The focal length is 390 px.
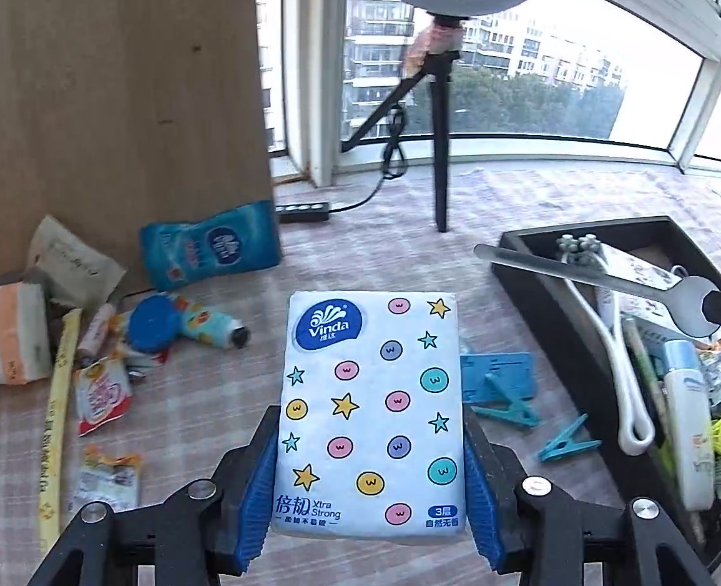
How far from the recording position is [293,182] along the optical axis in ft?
1.50

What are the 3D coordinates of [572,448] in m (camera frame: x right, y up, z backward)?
(0.157, -0.113, -0.235)

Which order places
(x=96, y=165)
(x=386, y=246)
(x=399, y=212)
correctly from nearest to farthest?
(x=96, y=165)
(x=386, y=246)
(x=399, y=212)

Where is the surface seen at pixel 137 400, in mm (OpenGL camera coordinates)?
(-177, -82, -258)

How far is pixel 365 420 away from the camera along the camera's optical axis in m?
0.09

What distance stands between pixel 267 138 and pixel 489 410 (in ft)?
0.91

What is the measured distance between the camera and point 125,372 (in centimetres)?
25.9

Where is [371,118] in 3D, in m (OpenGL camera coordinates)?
(0.012, 0.202, -0.412)

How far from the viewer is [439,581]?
0.18 m

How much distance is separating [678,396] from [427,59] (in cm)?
36.9

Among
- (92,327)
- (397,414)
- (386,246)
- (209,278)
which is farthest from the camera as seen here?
(386,246)

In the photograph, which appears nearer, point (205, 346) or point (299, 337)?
point (299, 337)

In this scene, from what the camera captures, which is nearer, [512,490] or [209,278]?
[512,490]

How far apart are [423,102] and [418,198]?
157 mm

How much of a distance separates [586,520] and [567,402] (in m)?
0.25

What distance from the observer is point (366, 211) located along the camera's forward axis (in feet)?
1.39

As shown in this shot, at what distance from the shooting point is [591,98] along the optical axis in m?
0.54

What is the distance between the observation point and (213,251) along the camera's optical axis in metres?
0.33

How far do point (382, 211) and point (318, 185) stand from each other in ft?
0.29

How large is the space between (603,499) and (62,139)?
1.680 ft

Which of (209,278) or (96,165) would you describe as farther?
(209,278)

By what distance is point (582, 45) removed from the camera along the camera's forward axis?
452 mm

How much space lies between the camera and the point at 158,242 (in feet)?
1.00
